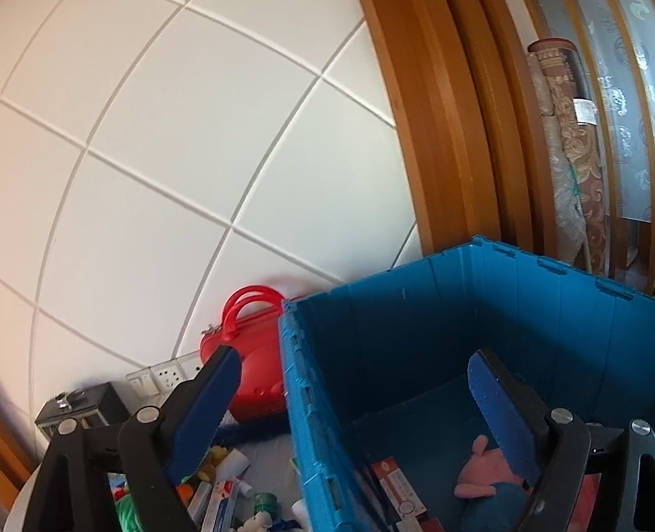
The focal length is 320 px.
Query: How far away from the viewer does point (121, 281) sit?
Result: 630mm
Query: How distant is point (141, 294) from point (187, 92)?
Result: 478mm
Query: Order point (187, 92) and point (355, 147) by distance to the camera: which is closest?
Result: point (187, 92)
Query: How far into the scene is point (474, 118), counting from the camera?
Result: 643mm
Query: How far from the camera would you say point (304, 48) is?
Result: 639mm
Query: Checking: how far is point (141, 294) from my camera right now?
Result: 652mm
